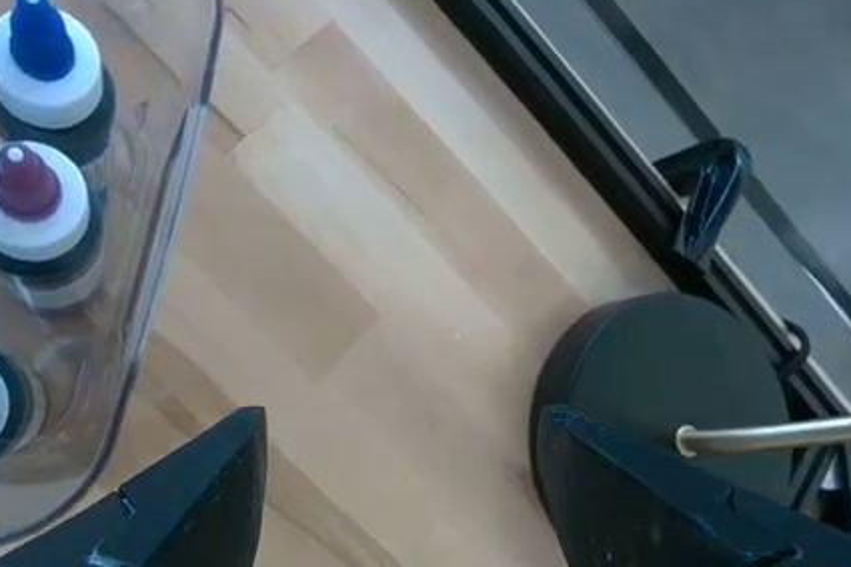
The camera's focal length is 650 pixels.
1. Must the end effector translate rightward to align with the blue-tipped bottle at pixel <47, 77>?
No.
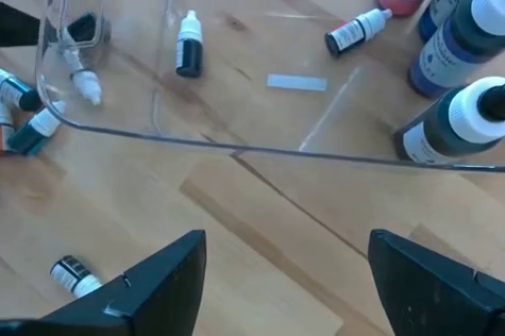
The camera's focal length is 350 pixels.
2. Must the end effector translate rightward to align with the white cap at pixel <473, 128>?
Yes.
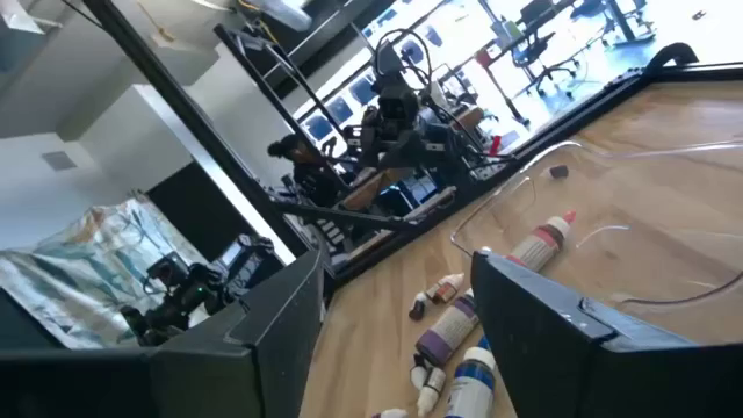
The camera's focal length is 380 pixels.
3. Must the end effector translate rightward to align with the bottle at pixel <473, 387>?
Yes.
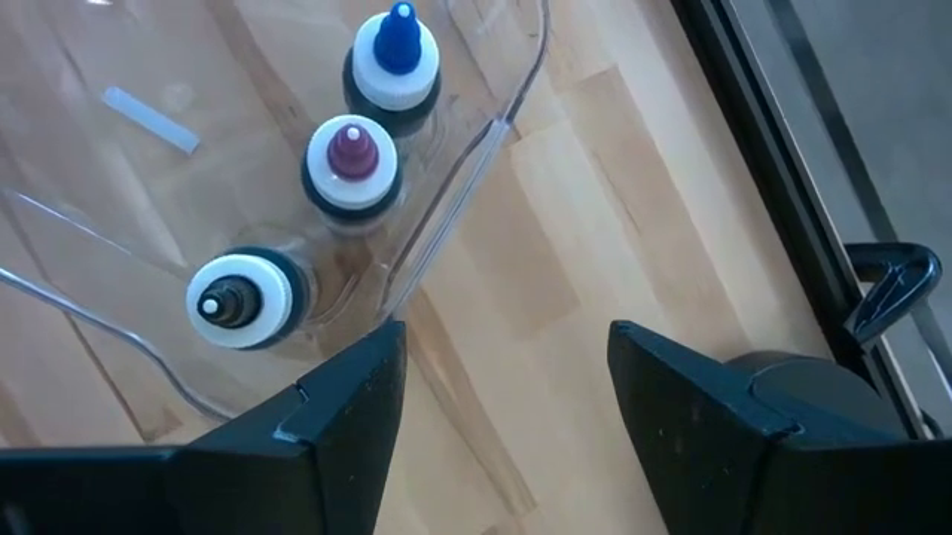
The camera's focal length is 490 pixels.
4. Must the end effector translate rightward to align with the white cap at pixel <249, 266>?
No.
